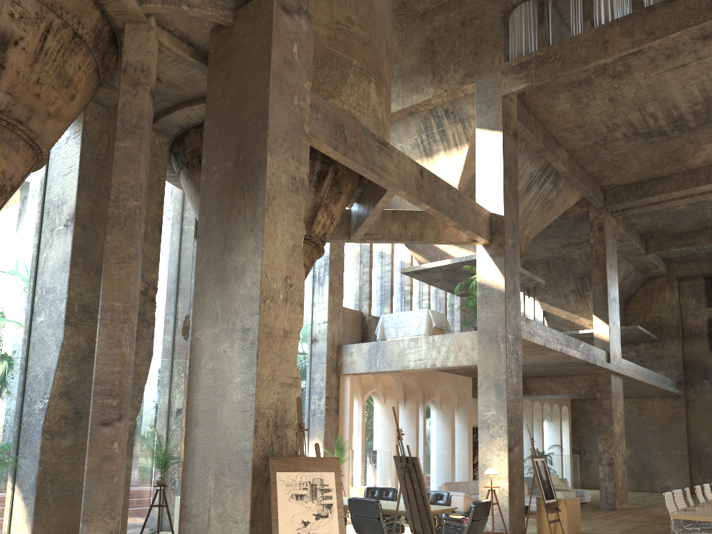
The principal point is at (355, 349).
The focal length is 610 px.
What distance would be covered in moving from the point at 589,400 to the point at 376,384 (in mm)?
14909

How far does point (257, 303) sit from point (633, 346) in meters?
23.6

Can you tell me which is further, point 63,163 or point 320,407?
point 320,407

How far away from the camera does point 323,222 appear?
990 cm

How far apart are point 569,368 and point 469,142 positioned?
22.5 feet

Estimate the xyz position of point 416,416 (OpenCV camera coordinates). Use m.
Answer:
(1.66, 1.83, 16.84)

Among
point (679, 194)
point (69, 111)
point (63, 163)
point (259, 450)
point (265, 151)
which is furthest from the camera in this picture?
point (679, 194)

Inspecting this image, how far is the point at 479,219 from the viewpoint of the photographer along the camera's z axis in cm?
1188

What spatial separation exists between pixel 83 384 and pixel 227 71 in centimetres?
449

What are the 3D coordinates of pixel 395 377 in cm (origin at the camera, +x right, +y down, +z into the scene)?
(104, 75, 1618)

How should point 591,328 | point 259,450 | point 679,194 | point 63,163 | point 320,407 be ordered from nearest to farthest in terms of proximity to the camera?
point 259,450, point 63,163, point 320,407, point 679,194, point 591,328

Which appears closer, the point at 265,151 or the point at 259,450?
the point at 259,450

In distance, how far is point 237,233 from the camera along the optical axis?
20.9 ft

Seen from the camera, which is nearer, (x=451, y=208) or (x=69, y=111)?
(x=69, y=111)

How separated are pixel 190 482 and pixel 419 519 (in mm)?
2643

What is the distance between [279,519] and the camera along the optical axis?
5.41 m

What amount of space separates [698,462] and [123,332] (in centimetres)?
2428

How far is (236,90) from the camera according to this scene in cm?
670

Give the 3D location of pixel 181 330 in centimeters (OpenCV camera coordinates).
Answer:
(-339, -37, 1185)

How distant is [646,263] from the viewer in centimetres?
2358

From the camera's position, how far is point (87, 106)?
852 centimetres

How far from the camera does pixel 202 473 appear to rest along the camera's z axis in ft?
20.3

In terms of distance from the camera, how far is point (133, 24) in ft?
22.7
